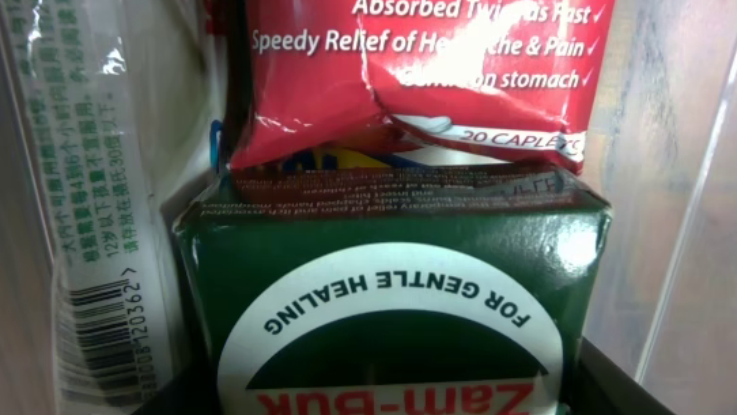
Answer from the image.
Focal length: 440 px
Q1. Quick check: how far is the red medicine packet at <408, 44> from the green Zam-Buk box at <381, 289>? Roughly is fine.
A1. 4 centimeters

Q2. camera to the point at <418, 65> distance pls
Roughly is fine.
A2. 7 centimeters

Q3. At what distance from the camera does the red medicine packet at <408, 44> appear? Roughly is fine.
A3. 7 centimeters

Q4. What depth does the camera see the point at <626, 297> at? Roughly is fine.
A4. 16 centimeters

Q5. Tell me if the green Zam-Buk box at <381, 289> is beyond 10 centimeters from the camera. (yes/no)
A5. no

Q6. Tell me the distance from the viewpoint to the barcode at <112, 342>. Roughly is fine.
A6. 7 centimeters

